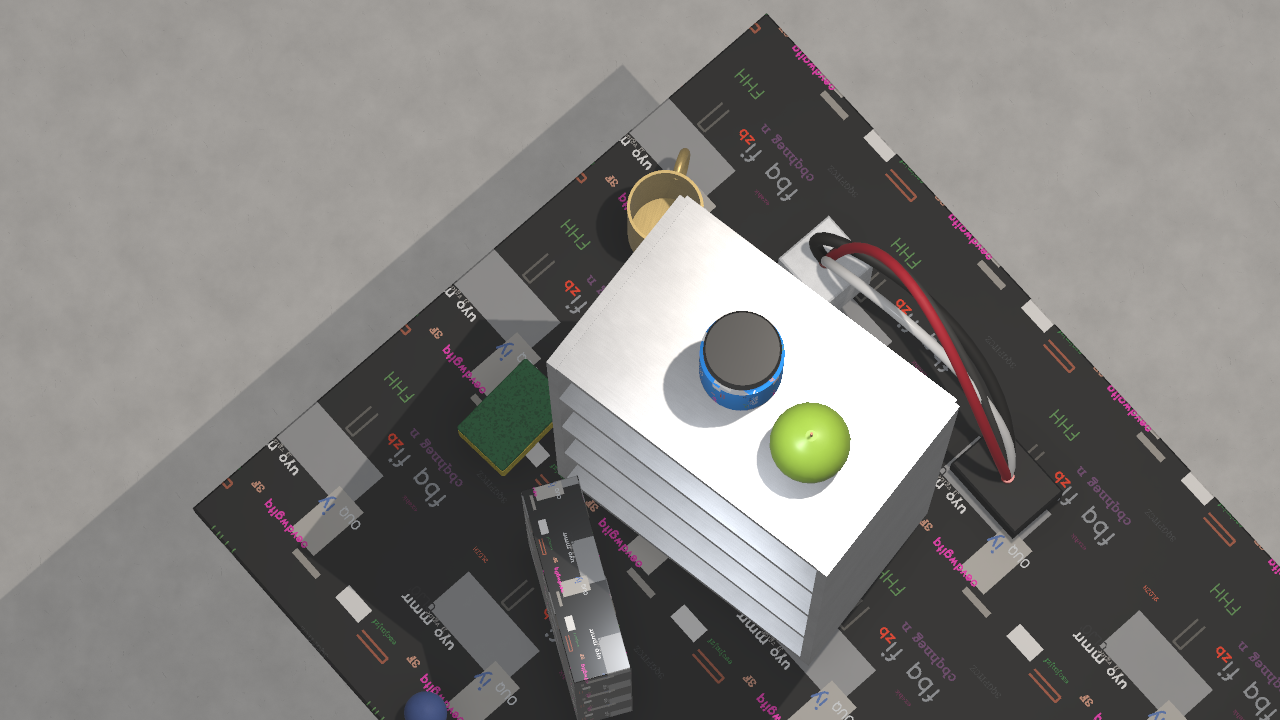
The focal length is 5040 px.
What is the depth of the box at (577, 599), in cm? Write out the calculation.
True size ≈ 6.0 cm
Edge pixels: (547, 608), (609, 591)
Apparent size = √((609 - 547)² + (608 - 591)²) = 64 px
Depth = focal length × true size / apparent size = 5040 × 6.0 / 64 = 472.5 cm
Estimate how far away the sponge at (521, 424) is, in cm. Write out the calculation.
True size ≈ 6.8 cm
Edge pixels: (490, 394), (538, 441)
Apparent size = √((538 - 490)² + (441 - 394)²) = 67 px
Depth = focal length × true size / apparent size = 5040 × 6.8 / 67 = 511.5 cm
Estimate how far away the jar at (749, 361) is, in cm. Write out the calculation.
True size ≈ 7.4 cm
Edge pixels: (699, 361), (783, 361)
Apparent size = 783 - 699 = 84 px
Depth = focal length × true size / apparent size = 5040 × 7.4 / 84 = 444.0 cm
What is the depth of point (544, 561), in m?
4.745
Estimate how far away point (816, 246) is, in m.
4.975
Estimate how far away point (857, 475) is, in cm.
450.2
